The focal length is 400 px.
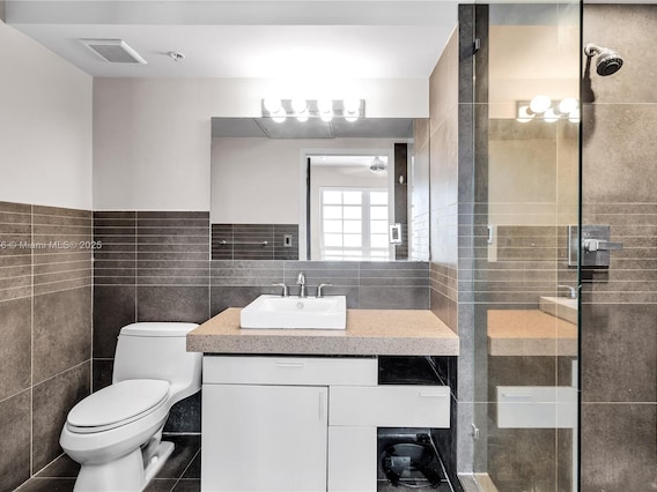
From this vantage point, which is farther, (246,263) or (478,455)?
(246,263)

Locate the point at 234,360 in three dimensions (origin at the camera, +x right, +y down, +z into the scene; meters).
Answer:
(-0.44, 0.54, 1.88)

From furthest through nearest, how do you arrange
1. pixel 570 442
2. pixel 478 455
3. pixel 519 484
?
pixel 478 455 → pixel 519 484 → pixel 570 442

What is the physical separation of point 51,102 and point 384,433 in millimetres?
2679

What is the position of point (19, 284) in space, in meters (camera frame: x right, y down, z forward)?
(-1.51, 0.19, 1.96)

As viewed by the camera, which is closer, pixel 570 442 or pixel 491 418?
pixel 570 442

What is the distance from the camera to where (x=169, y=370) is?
7.37 ft

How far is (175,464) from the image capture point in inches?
87.2

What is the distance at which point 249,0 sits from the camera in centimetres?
187

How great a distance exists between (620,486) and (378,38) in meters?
2.40

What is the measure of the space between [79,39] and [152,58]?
13.6 inches

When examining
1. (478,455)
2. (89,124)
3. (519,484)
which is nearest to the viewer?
(519,484)

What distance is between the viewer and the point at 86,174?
2442 mm

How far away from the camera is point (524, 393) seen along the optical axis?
140 cm

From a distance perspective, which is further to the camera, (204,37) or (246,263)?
(246,263)

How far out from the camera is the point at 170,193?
2500 mm

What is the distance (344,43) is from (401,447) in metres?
2.20

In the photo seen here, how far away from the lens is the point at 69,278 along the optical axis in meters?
2.31

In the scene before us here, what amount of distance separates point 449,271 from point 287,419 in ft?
3.48

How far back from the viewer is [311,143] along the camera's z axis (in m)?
2.52

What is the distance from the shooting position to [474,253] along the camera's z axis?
1.83 metres

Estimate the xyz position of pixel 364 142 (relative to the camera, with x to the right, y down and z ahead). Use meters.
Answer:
(0.22, -0.64, 2.51)

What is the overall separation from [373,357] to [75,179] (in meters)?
1.97
